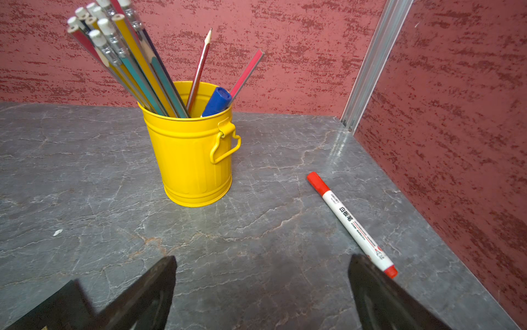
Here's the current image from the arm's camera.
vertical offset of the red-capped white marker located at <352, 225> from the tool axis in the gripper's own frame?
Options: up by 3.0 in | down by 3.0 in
down by 3.0 in

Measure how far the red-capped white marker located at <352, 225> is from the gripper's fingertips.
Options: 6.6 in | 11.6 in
6.6 in

